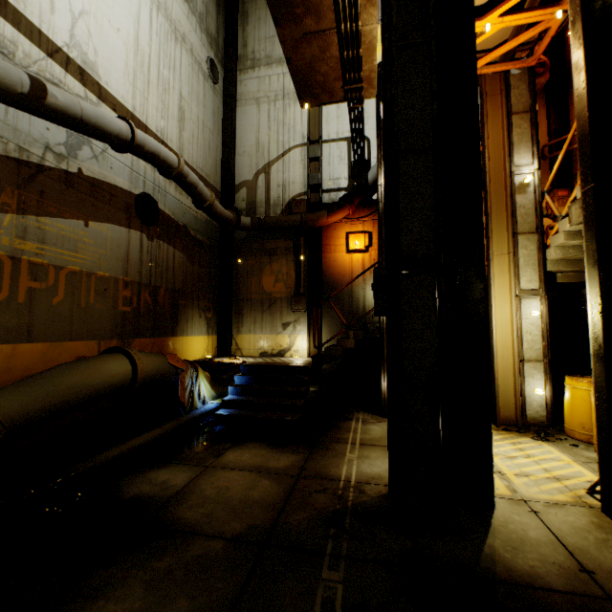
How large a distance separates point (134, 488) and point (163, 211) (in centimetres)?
685

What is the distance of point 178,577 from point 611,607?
3.59m

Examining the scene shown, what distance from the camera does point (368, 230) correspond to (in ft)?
34.9

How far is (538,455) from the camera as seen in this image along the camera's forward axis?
17.6ft

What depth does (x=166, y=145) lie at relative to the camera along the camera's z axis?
28.4 feet

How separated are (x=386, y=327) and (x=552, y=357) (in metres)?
8.09

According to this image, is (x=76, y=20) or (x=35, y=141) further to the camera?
(x=76, y=20)

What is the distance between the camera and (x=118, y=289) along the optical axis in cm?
692

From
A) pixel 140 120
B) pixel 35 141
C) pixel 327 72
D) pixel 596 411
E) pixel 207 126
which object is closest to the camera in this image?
pixel 596 411

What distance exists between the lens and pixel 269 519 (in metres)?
3.55

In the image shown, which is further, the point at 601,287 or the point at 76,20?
the point at 76,20

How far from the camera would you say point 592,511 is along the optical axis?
12.3 feet

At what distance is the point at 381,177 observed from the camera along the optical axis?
803 centimetres

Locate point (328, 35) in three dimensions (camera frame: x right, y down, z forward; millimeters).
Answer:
(459, -5521, 6254)

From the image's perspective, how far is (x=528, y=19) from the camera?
5.86 metres

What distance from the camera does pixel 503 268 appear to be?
286 inches

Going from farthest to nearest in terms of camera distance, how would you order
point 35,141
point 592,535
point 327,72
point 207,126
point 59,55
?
point 207,126 > point 327,72 > point 59,55 > point 35,141 > point 592,535

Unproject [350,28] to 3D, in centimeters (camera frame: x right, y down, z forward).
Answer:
(88, -552, 608)

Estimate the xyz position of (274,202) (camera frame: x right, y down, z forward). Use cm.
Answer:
(-116, -388, 1145)

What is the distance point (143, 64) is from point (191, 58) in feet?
9.33

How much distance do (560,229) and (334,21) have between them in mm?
6362

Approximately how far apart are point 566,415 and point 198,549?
23.5 ft

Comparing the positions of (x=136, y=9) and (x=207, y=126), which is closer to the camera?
(x=136, y=9)
